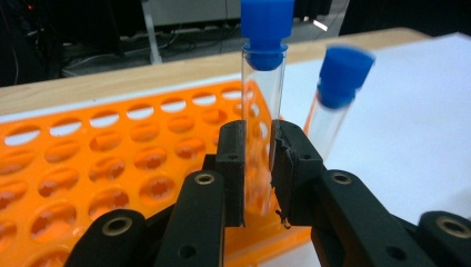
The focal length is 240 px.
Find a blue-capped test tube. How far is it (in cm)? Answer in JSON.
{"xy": [347, 63], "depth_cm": 7.8}
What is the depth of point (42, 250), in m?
0.096
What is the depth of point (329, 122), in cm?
9.4
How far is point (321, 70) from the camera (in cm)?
8.5
